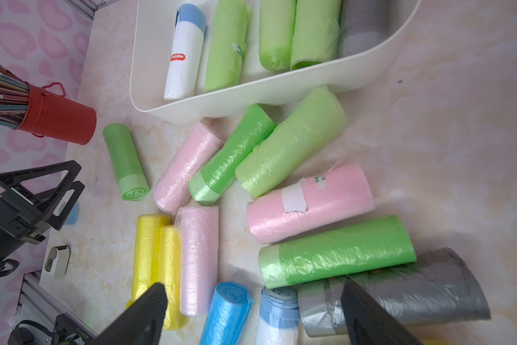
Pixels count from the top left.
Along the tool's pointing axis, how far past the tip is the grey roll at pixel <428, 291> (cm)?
About 4.8cm
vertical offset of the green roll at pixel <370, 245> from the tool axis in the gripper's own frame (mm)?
Down 46mm
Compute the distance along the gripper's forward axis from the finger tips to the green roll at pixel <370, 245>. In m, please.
About 0.079m
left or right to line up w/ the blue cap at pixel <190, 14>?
Left
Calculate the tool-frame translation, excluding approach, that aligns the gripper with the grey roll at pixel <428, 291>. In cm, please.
Right 14.6cm, down 6.2cm
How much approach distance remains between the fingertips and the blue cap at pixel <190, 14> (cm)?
About 32.6cm
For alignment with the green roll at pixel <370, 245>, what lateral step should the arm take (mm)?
Right 111mm
